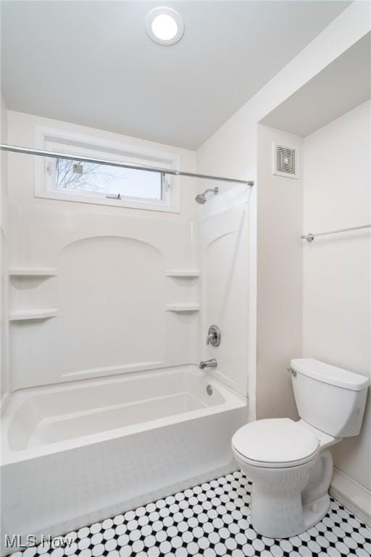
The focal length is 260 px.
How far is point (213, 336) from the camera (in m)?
2.174
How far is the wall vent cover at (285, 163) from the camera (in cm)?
181.3
